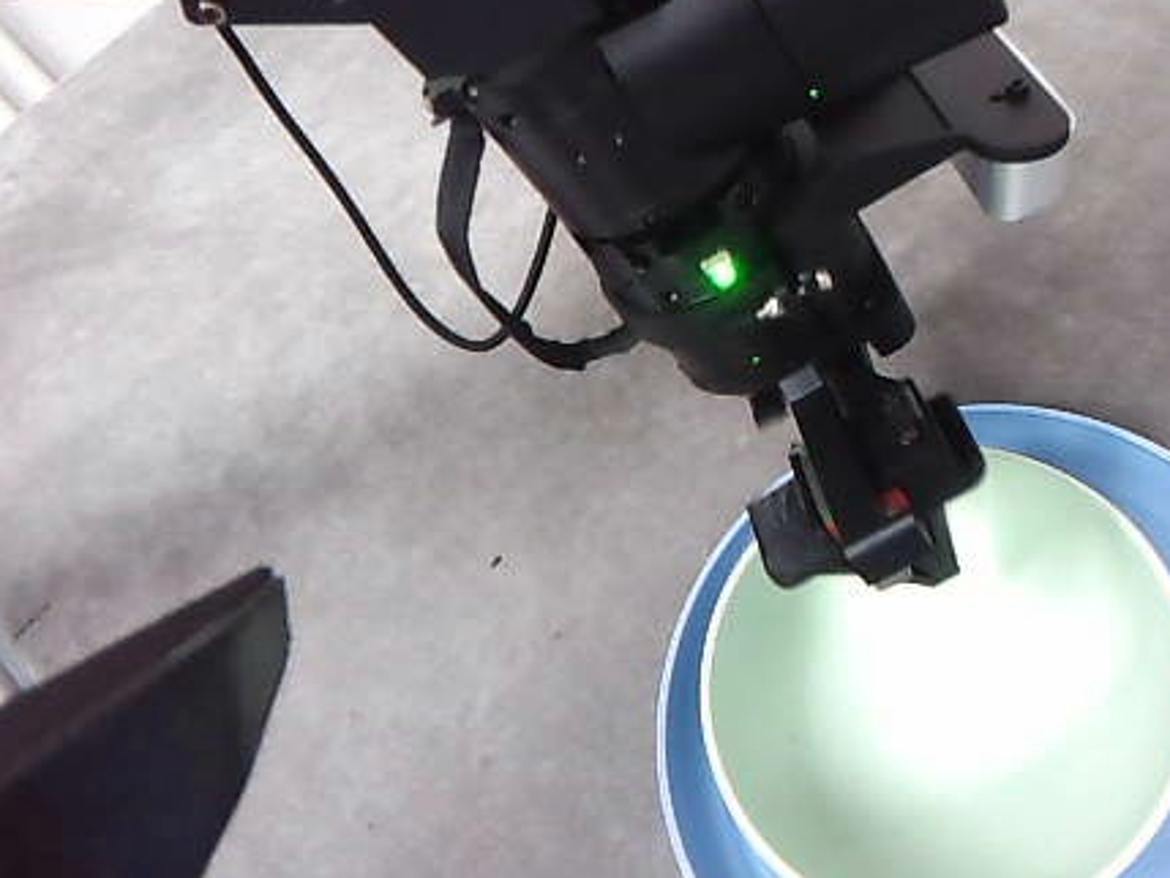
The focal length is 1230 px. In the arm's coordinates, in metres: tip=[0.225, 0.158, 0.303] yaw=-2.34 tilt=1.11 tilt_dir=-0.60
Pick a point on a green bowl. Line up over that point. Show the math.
Green bowl: pixel (950, 756)
Where the gripper would land: below the image
Gap right in the image ~ -0.019 m
Gap up in the image ~ 0.086 m
Image right, in the arm's axes = (cos(yaw), sin(yaw)) = (cos(-2.34), sin(-2.34)) = (-0.696, -0.718)
Image up, in the arm's axes = (-sin(yaw), cos(yaw)) = (0.718, -0.696)
Move = gap right * image right + gap up * image up = -0.019 * (-0.696, -0.718) + 0.086 * (0.718, -0.696) = (0.075, -0.046) m
Goal = tip + move = (0.225, 0.158) + (0.075, -0.046) = (0.300, 0.112) m
Length of the move = sqrt(0.075**2 + (-0.046)**2) = 0.088 m
Lined up already (within 0.02 m)? 0.088 >= 0.02, so no
